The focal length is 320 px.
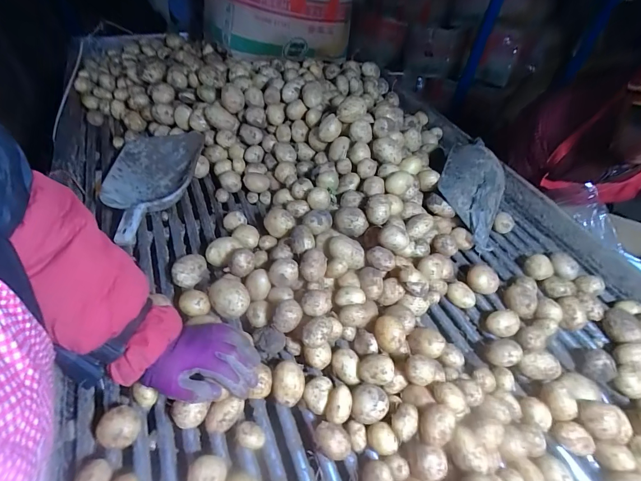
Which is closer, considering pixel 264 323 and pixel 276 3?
pixel 264 323

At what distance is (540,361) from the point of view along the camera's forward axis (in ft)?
1.618

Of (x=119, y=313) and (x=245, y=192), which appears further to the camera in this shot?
(x=245, y=192)

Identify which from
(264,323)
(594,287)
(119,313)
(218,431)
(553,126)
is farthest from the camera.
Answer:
(553,126)

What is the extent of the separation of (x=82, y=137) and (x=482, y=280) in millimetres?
1100

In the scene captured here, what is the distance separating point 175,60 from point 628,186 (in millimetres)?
1252

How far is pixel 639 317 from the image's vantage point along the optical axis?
57.6cm

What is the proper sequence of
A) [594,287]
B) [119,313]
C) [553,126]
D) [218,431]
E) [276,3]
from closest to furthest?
[119,313]
[218,431]
[594,287]
[553,126]
[276,3]

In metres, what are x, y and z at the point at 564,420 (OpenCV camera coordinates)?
(0.346, 0.256, 0.455)

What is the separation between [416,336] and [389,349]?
0.189 ft

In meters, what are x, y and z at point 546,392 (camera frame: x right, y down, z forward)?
(0.334, 0.225, 0.474)

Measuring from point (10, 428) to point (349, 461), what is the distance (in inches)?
14.52

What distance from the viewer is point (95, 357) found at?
0.399 m

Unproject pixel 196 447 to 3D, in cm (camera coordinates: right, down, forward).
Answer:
(-16.4, 27.3, 42.5)

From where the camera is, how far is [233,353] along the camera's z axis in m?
0.420

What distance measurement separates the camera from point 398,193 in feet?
2.076

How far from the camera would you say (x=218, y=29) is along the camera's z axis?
102.3cm

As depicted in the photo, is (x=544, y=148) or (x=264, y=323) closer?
(x=264, y=323)

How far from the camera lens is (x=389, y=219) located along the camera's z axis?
591 millimetres

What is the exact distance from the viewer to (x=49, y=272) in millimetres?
330

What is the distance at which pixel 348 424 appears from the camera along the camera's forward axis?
43.5cm

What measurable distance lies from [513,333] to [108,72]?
56.08 inches

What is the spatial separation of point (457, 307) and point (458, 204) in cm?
20.8
